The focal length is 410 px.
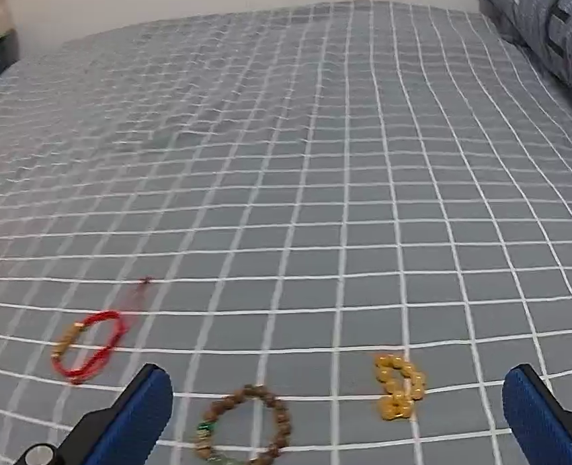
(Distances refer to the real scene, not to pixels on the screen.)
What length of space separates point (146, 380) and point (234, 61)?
2.713ft

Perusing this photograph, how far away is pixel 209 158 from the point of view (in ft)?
1.759

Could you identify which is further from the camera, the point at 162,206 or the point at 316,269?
the point at 162,206

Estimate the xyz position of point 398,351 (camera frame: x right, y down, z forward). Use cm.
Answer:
(7.8, 8.3, 27.4)

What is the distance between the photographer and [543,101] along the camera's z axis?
2.043 ft

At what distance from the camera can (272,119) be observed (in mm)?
615

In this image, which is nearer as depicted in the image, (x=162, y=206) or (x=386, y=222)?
(x=386, y=222)

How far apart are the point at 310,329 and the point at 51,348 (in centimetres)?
22.3

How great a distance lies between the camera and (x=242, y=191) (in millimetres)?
464

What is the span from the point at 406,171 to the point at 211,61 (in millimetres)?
566

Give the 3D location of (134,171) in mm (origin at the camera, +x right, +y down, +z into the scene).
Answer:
(-208, -83, 533)

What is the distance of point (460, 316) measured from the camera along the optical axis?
29.1 cm

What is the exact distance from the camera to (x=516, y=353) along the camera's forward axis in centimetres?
25.5

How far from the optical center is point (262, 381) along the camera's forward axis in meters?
0.268

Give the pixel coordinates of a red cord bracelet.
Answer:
(91, 345)

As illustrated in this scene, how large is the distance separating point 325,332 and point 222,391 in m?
0.087

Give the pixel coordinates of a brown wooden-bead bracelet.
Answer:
[245,437]

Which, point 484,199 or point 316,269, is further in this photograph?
point 484,199

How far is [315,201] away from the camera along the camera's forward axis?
1.425ft
